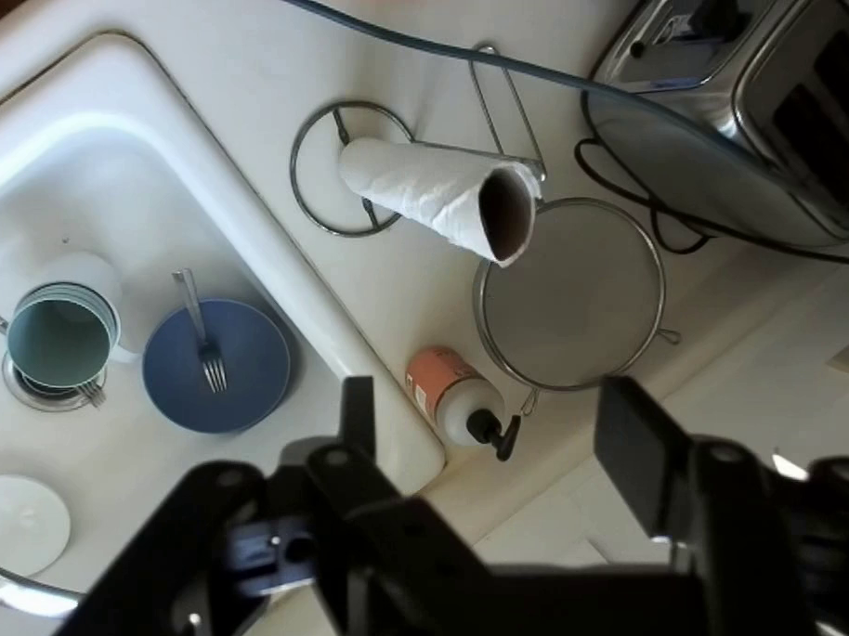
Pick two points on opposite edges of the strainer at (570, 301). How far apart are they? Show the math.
Actual size ≈ 21.9 cm
Edge pixels: (500, 369), (645, 230)
Size in pixels = sqrt((645 - 500)^2 + (369 - 230)^2) = 201 px
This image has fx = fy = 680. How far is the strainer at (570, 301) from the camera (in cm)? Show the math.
Depth = focal length * actual size / size in pixels = 680 * 21.9 / 201 = 74.1 cm
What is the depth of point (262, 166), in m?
0.624
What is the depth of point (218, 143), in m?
0.606
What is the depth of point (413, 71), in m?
0.634
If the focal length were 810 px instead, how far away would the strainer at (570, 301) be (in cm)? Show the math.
Depth = focal length * actual size / size in pixels = 810 * 21.9 / 201 = 88.3 cm
